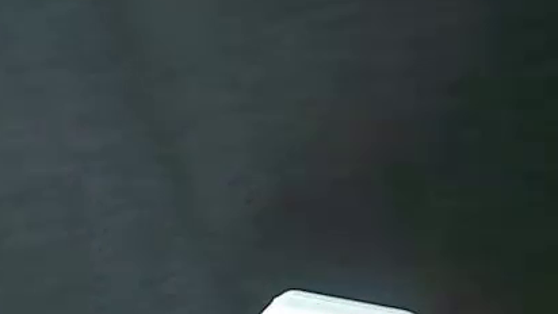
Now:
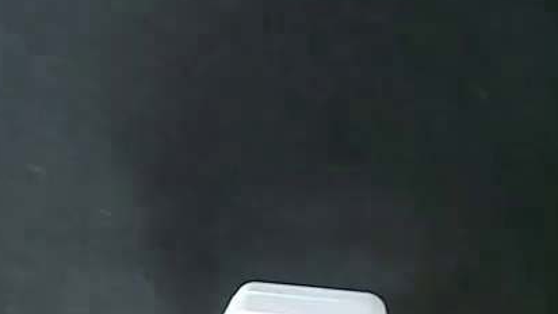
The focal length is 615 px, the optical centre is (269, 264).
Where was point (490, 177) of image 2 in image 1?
out of view
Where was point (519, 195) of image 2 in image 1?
out of view
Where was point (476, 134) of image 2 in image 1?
out of view
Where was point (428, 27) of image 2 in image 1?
out of view
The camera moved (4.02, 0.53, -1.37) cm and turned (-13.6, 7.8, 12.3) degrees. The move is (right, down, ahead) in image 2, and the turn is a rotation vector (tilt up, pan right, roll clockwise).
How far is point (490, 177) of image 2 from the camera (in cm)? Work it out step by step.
In image 1: out of view, so can't triangulate
Depth ≈ 11.9 cm
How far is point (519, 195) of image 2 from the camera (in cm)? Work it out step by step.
In image 1: out of view, so can't triangulate
Depth ≈ 12.0 cm
